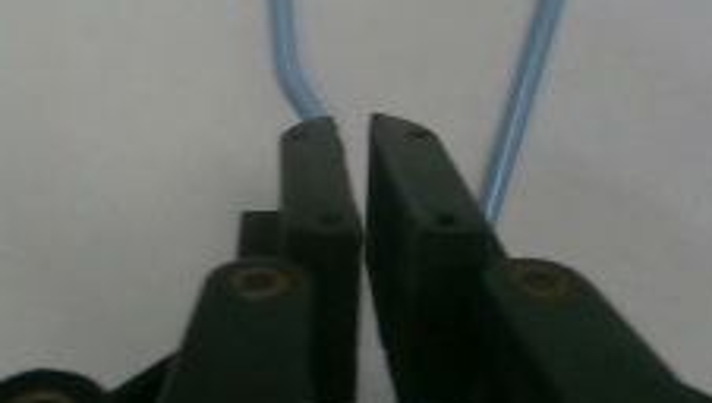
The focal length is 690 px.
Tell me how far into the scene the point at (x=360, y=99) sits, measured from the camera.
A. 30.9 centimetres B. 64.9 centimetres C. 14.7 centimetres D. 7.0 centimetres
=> C.
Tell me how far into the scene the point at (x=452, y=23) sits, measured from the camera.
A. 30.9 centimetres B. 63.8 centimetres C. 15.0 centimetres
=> C.
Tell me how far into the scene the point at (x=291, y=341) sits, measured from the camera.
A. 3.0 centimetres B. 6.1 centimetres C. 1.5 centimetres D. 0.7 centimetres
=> B.
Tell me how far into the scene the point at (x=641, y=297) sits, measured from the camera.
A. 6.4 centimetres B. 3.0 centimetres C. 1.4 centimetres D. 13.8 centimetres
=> D.
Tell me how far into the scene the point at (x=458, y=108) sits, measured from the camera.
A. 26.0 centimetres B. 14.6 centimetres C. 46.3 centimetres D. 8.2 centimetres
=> B.
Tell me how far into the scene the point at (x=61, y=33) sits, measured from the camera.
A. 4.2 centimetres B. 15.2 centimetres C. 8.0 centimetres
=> B.
